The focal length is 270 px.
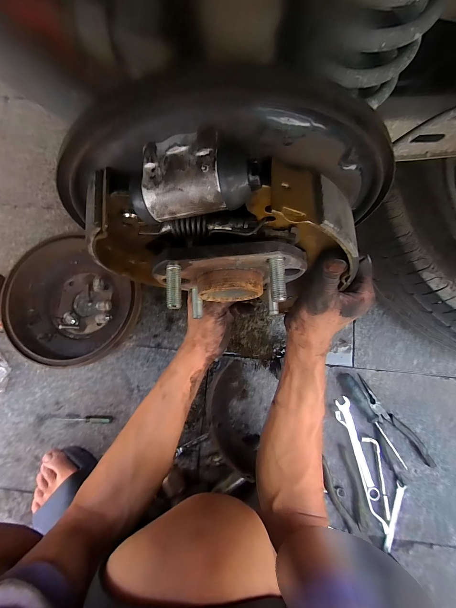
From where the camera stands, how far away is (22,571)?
214 millimetres

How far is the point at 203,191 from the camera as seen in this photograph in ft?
0.502

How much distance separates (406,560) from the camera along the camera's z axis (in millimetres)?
468

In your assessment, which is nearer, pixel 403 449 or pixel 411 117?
pixel 411 117

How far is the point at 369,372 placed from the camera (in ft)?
1.785

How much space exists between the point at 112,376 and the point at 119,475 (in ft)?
0.941

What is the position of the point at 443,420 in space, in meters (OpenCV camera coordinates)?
(0.423, 0.230, 0.521)

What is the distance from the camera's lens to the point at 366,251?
48.2 centimetres

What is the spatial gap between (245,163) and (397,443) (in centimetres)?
59.7

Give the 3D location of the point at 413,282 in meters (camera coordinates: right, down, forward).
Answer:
(0.299, -0.034, 0.429)

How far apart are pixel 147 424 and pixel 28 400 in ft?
1.293

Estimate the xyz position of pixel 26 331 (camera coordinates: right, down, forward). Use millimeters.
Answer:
(-442, 59, 582)

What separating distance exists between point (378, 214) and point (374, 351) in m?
0.274

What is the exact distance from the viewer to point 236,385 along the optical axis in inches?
20.41

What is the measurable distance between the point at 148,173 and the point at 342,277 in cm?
18.1

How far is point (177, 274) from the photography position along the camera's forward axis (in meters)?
0.211

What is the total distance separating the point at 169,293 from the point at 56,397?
1.707 ft

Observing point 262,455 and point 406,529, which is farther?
point 406,529

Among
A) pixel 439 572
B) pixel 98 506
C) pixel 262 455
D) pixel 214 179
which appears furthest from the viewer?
pixel 439 572

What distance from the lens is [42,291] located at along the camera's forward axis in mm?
594

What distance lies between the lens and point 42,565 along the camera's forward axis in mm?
222

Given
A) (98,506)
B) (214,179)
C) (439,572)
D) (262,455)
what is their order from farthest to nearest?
(439,572)
(262,455)
(98,506)
(214,179)

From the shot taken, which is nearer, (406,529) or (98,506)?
(98,506)
